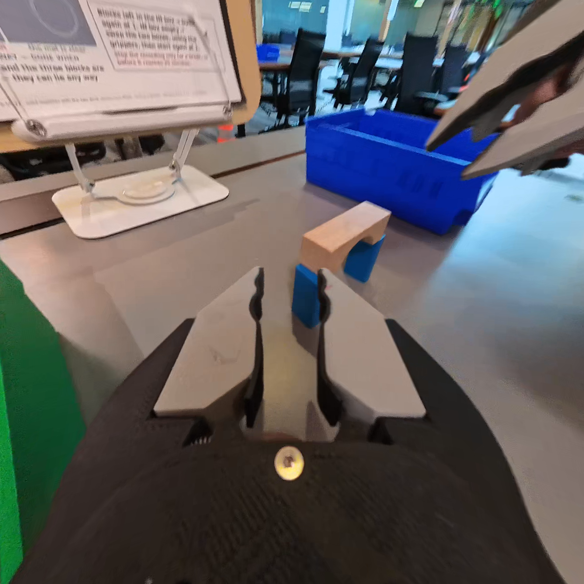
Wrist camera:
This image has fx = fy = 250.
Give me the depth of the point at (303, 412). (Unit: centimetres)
18.6 cm
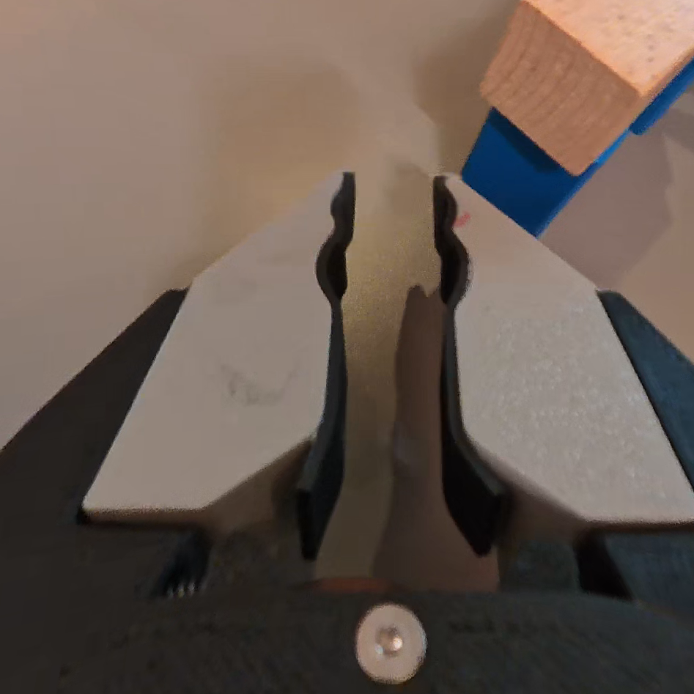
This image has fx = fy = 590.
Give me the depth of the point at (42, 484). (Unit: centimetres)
7.4 cm
